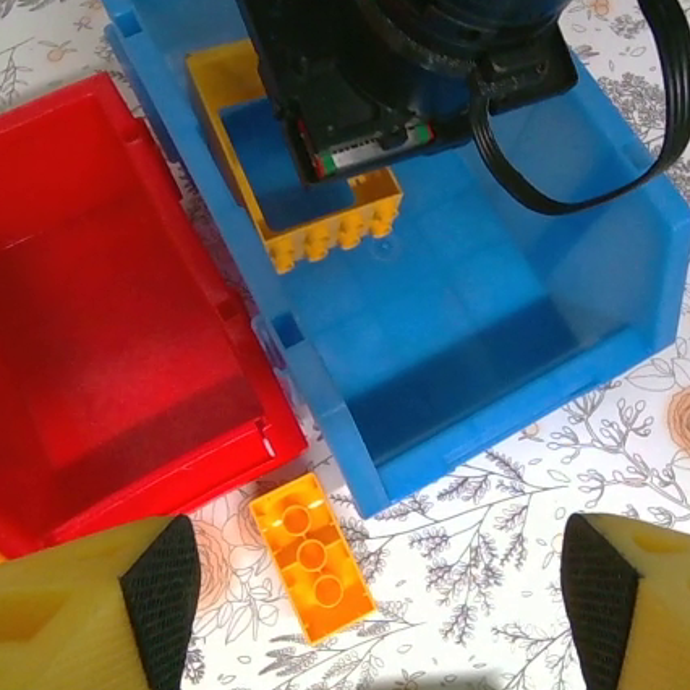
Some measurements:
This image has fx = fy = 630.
| the orange brick at pixel column 311, row 553 alignment move from the gripper axis | 2.7 cm to the left and 13.8 cm down |
| the blue bin at pixel column 525, row 418 separation from fingertips | 17.3 cm |
| the red bin at pixel column 55, row 345 offset from gripper (L/R) | 15.6 cm to the left |
| approach-axis distance from fingertips to the red bin at pixel column 55, row 345 | 20.0 cm |
